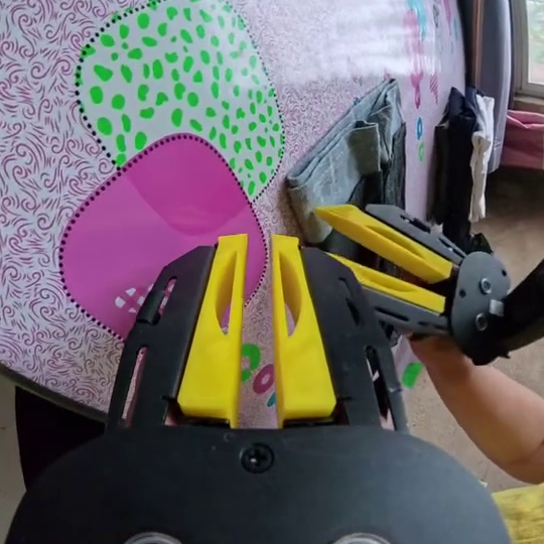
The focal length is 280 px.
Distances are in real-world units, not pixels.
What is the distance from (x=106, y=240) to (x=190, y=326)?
0.301 feet

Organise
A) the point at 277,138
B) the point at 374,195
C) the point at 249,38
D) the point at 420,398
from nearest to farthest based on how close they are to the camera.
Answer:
the point at 249,38 → the point at 277,138 → the point at 374,195 → the point at 420,398

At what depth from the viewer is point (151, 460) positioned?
4.8cm

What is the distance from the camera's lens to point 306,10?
7.30 inches

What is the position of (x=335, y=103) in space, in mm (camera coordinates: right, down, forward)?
(69, -177, 262)

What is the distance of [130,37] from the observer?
0.103m

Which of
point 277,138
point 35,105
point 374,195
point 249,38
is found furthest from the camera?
point 374,195

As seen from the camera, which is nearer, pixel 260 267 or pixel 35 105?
pixel 35 105

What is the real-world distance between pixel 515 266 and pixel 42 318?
2.044 metres

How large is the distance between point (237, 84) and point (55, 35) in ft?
0.392

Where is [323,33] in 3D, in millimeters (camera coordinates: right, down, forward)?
(53, -230, 212)

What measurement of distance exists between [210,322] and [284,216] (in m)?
0.179

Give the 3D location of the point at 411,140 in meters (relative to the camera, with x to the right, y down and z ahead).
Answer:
(0.283, -0.257, 0.489)

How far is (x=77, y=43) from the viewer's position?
86 mm

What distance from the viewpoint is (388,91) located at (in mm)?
326

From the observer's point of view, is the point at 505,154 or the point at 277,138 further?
the point at 505,154

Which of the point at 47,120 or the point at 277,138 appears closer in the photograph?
the point at 47,120

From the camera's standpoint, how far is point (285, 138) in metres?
0.220

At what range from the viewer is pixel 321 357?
0.077 meters

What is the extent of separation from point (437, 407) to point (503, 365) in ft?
1.286

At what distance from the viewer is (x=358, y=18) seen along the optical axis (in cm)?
24.6

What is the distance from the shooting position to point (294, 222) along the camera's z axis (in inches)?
10.33

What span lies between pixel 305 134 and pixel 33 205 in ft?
0.720
